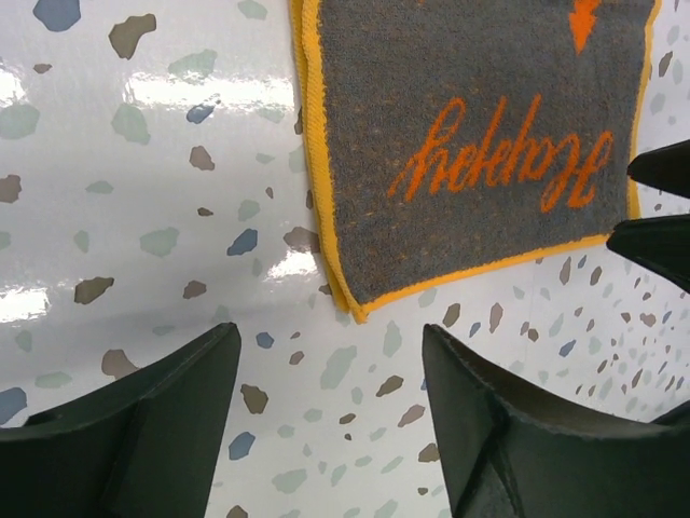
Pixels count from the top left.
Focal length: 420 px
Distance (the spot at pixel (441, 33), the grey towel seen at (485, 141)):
6 centimetres
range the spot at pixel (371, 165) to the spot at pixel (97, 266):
13 centimetres
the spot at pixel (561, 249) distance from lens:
29 centimetres
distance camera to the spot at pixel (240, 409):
21 centimetres
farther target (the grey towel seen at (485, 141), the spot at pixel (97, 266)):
The grey towel seen at (485, 141)
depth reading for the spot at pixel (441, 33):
21 centimetres
